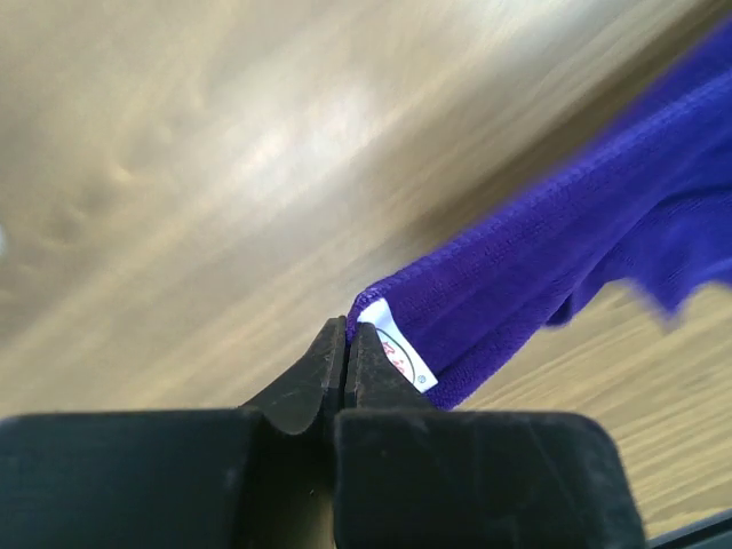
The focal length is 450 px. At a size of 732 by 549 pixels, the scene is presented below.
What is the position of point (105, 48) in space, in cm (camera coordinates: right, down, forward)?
(-12.3, -10.8, 20.7)

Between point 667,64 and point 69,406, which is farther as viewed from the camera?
point 69,406

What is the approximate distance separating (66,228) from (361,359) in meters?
0.22

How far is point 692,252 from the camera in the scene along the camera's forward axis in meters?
0.22

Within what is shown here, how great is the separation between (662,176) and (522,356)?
0.377ft

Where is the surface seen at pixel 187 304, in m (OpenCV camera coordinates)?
(-0.104, 0.014, 0.255)

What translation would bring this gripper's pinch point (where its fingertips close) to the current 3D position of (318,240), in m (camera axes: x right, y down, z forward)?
(-0.021, -0.037, 0.087)

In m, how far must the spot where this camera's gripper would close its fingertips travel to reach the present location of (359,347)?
0.03

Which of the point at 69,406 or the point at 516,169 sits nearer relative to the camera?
the point at 516,169

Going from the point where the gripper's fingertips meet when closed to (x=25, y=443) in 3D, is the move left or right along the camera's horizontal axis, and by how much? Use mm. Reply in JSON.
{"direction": "left", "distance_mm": 20}

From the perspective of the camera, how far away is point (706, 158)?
0.20 meters

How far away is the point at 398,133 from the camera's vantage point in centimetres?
21.4

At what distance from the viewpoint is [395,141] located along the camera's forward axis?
215mm

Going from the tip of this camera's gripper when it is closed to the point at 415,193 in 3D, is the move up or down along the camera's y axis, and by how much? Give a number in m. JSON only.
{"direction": "up", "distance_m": 0.060}

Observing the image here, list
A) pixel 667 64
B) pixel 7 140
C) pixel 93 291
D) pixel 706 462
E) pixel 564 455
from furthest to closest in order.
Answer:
1. pixel 706 462
2. pixel 93 291
3. pixel 7 140
4. pixel 667 64
5. pixel 564 455

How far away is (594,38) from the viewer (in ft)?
0.64

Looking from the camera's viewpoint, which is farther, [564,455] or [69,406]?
[69,406]

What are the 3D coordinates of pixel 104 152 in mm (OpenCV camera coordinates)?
(-134, -65, 225)

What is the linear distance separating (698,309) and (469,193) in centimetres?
14.2

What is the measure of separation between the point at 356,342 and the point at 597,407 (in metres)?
0.21

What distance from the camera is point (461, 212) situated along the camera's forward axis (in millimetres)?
226

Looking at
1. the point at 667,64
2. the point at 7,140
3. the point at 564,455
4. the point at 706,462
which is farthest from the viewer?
the point at 706,462

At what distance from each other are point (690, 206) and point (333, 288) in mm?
181

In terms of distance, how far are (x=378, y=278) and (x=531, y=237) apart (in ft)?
0.27

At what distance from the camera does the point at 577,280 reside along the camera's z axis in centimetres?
20.8

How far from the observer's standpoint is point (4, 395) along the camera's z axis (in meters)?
0.29

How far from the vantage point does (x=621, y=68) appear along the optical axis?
0.20 metres
